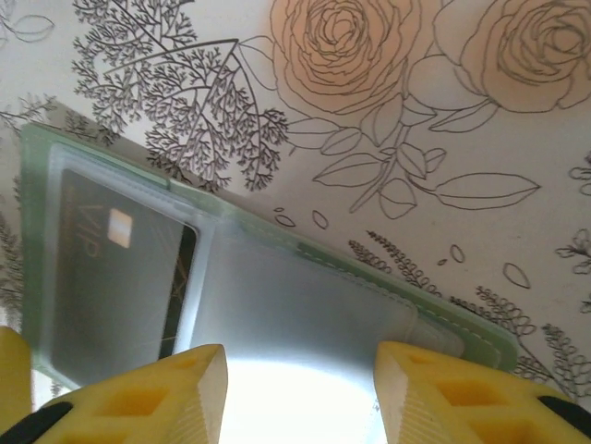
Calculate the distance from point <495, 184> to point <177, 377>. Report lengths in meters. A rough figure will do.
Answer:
0.08
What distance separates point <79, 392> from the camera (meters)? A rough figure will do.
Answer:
0.07
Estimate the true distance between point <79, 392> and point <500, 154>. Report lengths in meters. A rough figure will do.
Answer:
0.10
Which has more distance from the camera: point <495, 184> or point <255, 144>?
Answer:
point <255, 144>
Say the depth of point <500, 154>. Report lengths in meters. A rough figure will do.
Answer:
0.08
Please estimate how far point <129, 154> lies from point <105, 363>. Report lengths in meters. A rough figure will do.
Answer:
0.08
